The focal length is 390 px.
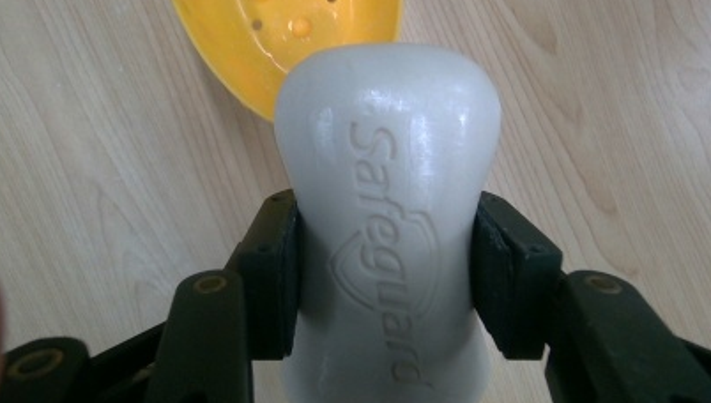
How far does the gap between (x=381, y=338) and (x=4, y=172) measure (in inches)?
7.91

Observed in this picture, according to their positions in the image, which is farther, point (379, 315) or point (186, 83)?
point (186, 83)

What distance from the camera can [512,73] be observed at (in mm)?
180

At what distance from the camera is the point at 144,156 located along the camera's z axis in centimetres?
17.8

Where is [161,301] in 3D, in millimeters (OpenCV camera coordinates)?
(-94, 48, 185)

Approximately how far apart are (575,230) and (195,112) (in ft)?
0.624

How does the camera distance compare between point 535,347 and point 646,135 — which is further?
point 646,135

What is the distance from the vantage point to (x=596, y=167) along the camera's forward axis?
0.606 ft

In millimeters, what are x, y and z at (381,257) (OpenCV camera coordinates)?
(5, 11, 75)

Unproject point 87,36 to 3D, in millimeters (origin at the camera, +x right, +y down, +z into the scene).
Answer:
(-123, -76, 173)

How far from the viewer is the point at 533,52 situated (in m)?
0.179

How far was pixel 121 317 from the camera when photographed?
0.185 metres

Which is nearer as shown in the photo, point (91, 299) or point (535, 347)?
point (535, 347)

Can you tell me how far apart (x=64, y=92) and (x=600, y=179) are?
0.840 feet

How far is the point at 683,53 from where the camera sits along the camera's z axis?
18.0 centimetres

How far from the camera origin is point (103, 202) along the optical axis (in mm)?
179

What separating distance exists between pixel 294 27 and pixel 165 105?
0.234 ft

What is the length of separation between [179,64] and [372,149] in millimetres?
145

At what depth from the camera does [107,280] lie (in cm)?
18.3

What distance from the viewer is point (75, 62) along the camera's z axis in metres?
0.174

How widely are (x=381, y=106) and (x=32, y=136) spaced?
0.619ft
